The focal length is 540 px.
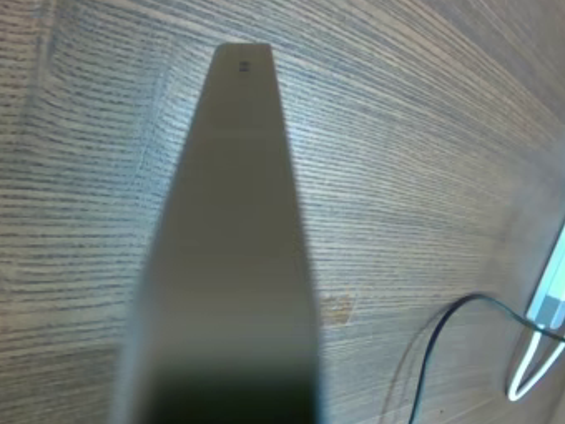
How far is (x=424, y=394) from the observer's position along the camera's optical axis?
16.13 inches

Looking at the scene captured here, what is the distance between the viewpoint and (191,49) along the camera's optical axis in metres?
0.17

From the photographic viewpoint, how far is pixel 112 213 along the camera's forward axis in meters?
0.16

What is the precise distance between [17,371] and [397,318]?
23.3 cm

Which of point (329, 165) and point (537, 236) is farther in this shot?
point (537, 236)

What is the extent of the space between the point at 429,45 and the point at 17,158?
0.20 m

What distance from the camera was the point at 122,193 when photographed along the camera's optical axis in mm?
162

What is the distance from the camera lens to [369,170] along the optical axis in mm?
257

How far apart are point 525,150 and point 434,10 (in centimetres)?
17.9

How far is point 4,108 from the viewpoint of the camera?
129 millimetres

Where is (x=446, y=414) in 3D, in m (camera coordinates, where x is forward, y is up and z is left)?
(0.465, -0.174, -0.140)

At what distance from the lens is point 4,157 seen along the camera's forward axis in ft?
0.43

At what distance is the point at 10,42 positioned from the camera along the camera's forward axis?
126 mm

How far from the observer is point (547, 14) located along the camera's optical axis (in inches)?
13.65

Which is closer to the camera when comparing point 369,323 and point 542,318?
point 369,323

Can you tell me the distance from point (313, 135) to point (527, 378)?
550mm

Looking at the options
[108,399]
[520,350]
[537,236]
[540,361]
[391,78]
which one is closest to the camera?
[108,399]

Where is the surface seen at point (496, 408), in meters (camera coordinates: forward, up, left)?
(0.582, -0.210, -0.227)

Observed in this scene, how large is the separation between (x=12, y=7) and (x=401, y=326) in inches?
11.03

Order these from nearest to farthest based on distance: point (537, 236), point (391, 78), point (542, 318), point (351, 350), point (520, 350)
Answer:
point (391, 78) → point (351, 350) → point (537, 236) → point (542, 318) → point (520, 350)

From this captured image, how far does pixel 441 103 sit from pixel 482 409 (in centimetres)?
38.0

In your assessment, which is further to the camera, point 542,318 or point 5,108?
point 542,318

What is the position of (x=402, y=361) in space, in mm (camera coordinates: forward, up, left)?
(357, -99, -79)
